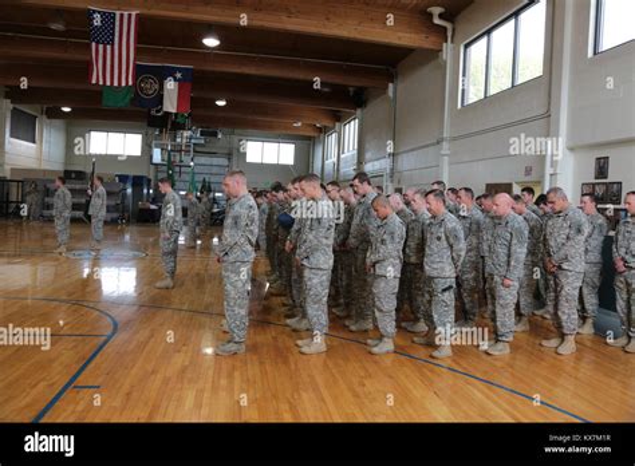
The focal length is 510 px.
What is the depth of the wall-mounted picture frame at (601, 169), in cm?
691.6
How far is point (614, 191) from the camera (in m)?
6.64
